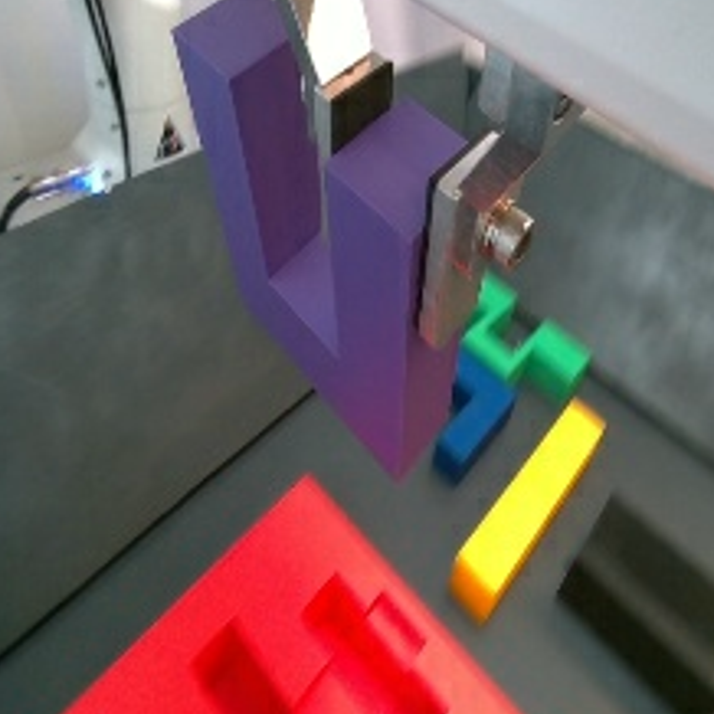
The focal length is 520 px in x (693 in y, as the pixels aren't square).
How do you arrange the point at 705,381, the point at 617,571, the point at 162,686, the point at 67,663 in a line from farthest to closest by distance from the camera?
the point at 705,381 → the point at 617,571 → the point at 67,663 → the point at 162,686

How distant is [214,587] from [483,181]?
31.1cm

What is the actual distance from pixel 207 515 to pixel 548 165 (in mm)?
522

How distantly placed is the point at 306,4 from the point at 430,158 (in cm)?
4.1

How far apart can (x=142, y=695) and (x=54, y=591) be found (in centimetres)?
12.6

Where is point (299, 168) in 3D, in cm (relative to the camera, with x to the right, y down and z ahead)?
(-2.1, -5.3, 19.2)

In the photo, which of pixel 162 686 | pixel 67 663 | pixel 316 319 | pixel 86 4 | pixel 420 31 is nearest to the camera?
pixel 316 319

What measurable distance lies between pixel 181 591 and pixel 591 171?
58.1cm

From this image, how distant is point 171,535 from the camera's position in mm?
436

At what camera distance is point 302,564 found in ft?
1.218

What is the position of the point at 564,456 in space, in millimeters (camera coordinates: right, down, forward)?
(195, 70, 476)

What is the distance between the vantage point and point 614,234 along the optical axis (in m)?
0.613

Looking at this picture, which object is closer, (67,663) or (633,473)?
(67,663)

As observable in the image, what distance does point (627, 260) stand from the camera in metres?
0.602

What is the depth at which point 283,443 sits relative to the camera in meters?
0.504

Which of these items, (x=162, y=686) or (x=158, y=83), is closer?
(x=162, y=686)

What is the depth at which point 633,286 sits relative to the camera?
595 mm

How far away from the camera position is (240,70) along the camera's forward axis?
156 millimetres

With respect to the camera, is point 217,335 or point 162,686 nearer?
point 162,686

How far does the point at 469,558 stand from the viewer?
0.406 metres

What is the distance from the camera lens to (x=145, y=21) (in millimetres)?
530

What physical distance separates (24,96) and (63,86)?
0.178 feet

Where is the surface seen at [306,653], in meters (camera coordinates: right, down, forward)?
(-0.033, 0.147, 0.335)
